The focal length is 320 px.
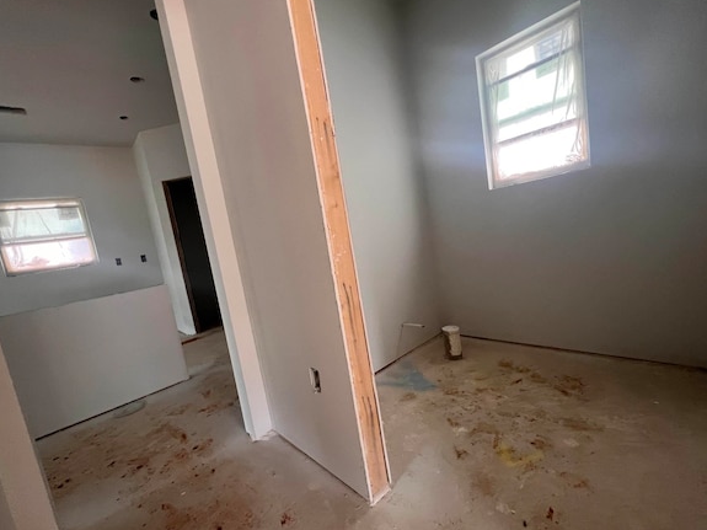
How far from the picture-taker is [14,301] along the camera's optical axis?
3.75 metres

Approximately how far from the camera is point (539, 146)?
7.79 feet

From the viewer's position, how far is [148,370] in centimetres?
274

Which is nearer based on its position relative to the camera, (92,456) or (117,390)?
(92,456)

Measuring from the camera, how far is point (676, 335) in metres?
1.98

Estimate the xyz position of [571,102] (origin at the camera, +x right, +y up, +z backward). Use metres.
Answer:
(1.41, 1.05, -2.17)

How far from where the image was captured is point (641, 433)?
1.52 m

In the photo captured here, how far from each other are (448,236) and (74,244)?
4755mm

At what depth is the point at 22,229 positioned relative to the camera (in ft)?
12.8

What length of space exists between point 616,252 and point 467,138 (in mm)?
1309

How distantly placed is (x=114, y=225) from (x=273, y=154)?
4.39 meters

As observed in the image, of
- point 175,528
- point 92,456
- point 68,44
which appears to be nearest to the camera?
point 175,528

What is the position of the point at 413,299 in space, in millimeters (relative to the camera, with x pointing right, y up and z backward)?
(537, -315, -2902)

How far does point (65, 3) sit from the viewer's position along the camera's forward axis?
77.6 inches

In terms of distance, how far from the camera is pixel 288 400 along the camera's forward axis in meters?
1.72

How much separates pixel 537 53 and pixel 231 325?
268cm

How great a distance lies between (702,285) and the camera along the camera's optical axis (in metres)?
1.85

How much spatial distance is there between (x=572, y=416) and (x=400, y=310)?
1373 millimetres

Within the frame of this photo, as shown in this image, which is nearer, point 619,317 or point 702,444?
point 702,444

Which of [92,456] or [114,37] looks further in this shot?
[114,37]

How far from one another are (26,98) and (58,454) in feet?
10.2

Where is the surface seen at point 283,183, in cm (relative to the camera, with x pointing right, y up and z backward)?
(-29, 33, -132)

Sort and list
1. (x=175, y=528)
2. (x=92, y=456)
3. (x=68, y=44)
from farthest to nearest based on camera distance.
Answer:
1. (x=68, y=44)
2. (x=92, y=456)
3. (x=175, y=528)
